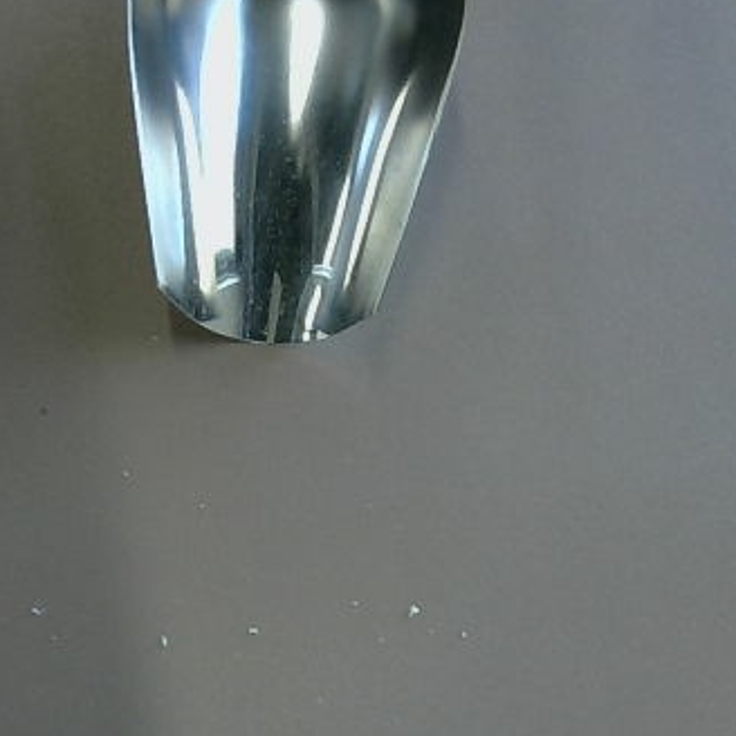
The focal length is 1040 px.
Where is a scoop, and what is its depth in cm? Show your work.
Pixel: (288, 88)
Endpoints: (133, 104), (443, 104)
Size in pixels = 443 − 133 = 310 px
Real size ≈ 9.1 cm
Depth = focal length × real size / size in pixels = 1040 × 9.1 / 310 = 30.5 cm
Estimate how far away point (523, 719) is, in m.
0.333
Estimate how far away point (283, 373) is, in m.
0.334
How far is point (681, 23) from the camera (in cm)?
33.1
